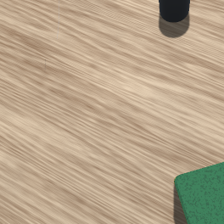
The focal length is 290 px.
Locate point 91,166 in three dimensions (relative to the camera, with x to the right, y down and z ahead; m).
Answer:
(-0.013, 0.034, 0.182)

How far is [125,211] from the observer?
0.172 metres

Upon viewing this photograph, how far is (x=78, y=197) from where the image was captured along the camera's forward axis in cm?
18.0

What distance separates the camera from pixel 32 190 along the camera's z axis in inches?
7.34

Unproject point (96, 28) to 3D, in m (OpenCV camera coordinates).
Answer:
(-0.010, -0.059, 0.203)

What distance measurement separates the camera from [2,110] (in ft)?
0.667

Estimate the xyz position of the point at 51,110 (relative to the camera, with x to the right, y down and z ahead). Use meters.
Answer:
(-0.041, -0.001, 0.196)

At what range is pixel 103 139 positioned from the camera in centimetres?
18.5

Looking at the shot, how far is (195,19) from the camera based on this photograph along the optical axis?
0.190m

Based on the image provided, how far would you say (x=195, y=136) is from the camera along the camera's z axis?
0.570ft

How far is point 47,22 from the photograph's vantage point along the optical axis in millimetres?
212

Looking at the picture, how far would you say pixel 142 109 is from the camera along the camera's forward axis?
0.184 m
